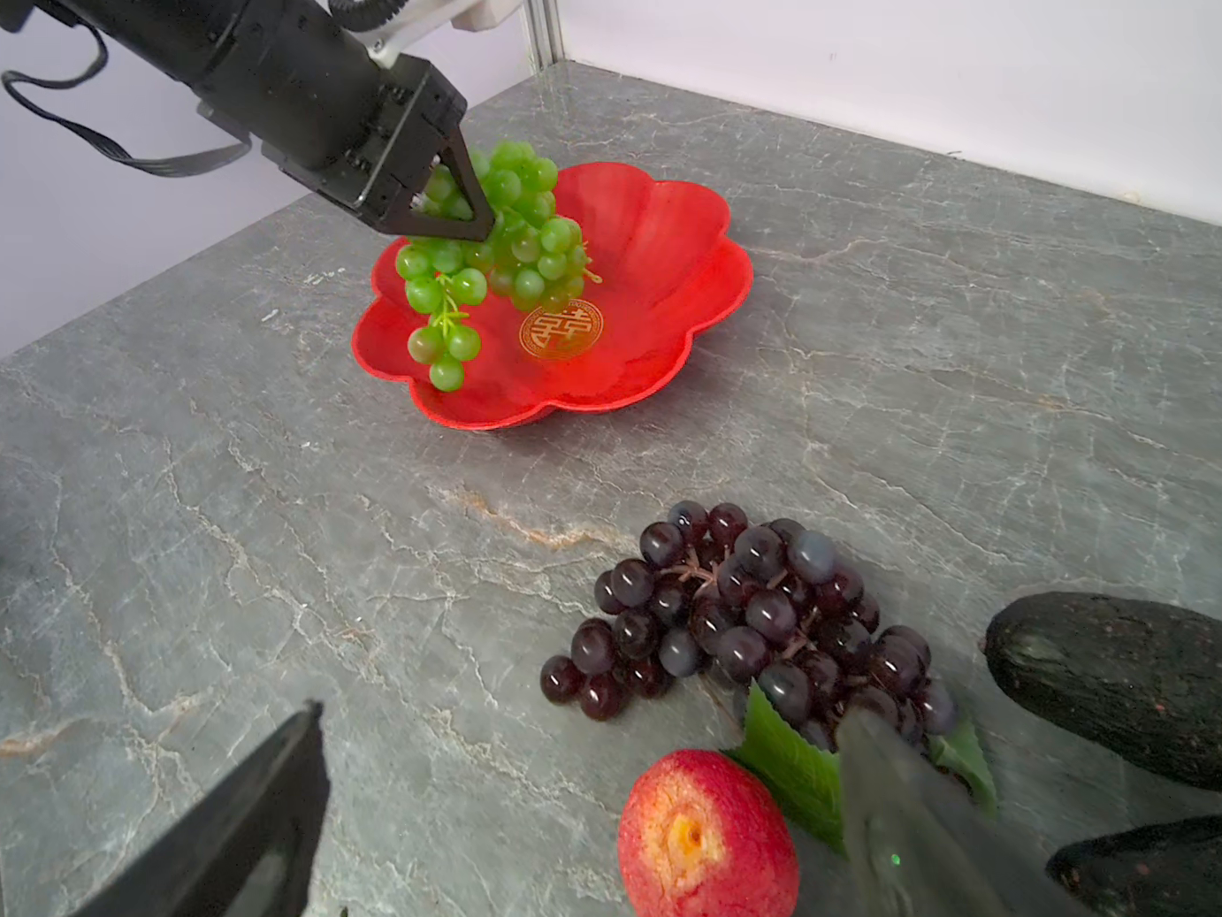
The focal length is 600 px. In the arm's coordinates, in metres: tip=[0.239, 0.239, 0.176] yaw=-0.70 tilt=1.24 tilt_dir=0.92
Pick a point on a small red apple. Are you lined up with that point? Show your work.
Small red apple: pixel (706, 852)
Spot straight below the gripper: (638, 878)
Gap right in the picture ~ 0.022 m
Gap up in the picture ~ 0.004 m
Picture right, in the arm's axes = (cos(yaw), sin(yaw)) = (cos(-0.70), sin(-0.70)) = (0.765, -0.644)
Picture up, in the arm's axes = (-sin(yaw), cos(yaw)) = (0.644, 0.765)
Move = gap right * picture right + gap up * picture up = 0.022 * (0.765, -0.644) + 0.004 * (0.644, 0.765) = (0.019, -0.011) m
Goal = tip + move = (0.239, 0.239) + (0.019, -0.011) = (0.258, 0.228) m
Distance to move = sqrt(0.019**2 + (-0.011)**2) = 0.022 m
Lined up (within 0.02 m)? 0.022 >= 0.02, so no
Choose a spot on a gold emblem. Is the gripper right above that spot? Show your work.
Gold emblem: pixel (559, 327)
Spot straight below the gripper: (638, 878)
Gap right in the picture ~ -0.033 m
Gap up in the picture ~ 0.299 m
Picture right, in the arm's axes = (cos(yaw), sin(yaw)) = (cos(-0.70), sin(-0.70)) = (0.765, -0.644)
Picture up, in the arm's axes = (-sin(yaw), cos(yaw)) = (0.644, 0.765)
Move = gap right * picture right + gap up * picture up = -0.033 * (0.765, -0.644) + 0.299 * (0.644, 0.765) = (0.167, 0.250) m
Goal = tip + move = (0.239, 0.239) + (0.167, 0.250) = (0.406, 0.489) m
Distance to move = sqrt(0.167**2 + 0.250**2) = 0.301 m
Lined up (within 0.02 m)? 0.301 >= 0.02, so no
